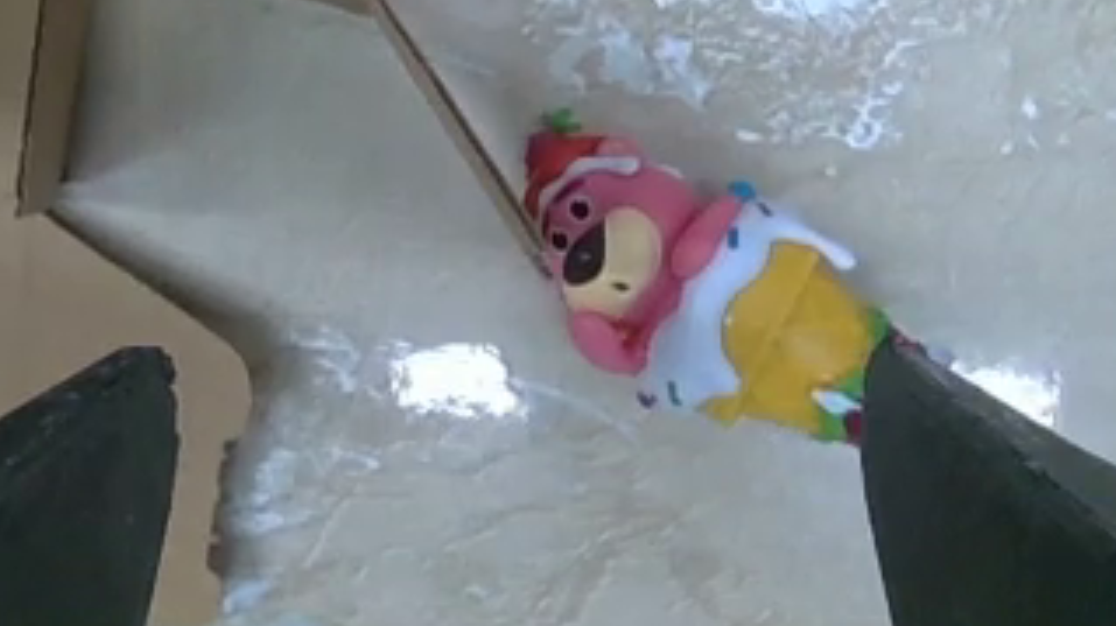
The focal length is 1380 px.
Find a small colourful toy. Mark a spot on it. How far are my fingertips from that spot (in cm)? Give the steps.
Where the fingertips would meet: at (511, 376), depth ≈ 14.9 cm
Small colourful toy: at (711, 295), depth ≈ 21.8 cm
Forward = object depth - fingertip depth = 21.8 - 14.9 = 6.9 cm
Right of the fingertips ≈ 3.1 cm
Down from the fingertips ≈ -0.4 cm
Total distance = sqrt(forward^2 + right^2 + down^2) = sqrt(6.9^2 + 3.1^2 + (-0.4)^2) = 7.6 cm
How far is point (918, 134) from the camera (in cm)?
25.0
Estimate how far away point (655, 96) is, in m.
0.25
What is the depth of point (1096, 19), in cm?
24.6
